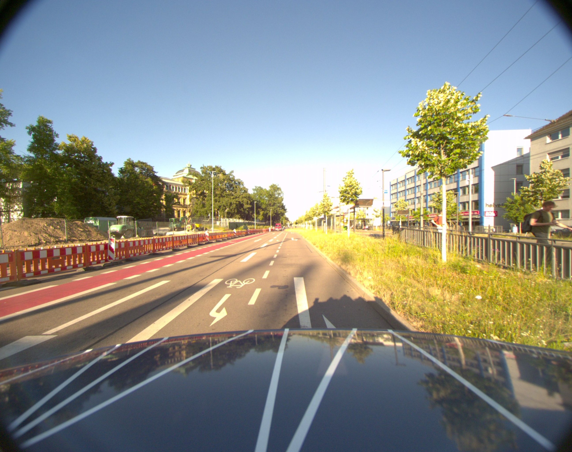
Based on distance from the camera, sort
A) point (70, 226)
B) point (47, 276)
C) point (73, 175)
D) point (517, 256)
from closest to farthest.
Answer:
point (517, 256), point (47, 276), point (70, 226), point (73, 175)

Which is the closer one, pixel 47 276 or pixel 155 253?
pixel 47 276

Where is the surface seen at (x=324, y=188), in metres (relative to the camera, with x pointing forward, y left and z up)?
(29.28, -5.41, 5.80)

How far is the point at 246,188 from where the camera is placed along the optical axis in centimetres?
7099

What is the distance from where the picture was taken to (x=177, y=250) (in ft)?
48.8

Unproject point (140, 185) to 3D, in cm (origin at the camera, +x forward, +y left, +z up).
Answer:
(4275, 3117, 912)

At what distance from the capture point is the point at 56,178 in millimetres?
30950

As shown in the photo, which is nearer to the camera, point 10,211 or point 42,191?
point 42,191

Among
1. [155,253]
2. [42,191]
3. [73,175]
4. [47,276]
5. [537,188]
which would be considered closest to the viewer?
[47,276]

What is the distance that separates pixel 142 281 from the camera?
6.63m

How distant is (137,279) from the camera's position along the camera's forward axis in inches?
274

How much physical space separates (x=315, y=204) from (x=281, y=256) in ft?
84.8

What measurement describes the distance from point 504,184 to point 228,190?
7402 centimetres

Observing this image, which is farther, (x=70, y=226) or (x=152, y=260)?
(x=70, y=226)

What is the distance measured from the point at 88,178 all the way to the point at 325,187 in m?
41.4

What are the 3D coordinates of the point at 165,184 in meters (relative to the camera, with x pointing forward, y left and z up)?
(69.67, 42.13, 15.12)

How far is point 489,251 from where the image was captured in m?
5.84

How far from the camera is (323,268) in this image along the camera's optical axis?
7592 millimetres

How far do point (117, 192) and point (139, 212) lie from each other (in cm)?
525

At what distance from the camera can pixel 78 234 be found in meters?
17.7

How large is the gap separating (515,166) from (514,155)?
2153 millimetres

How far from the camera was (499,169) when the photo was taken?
126 feet

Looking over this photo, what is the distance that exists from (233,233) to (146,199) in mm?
25803
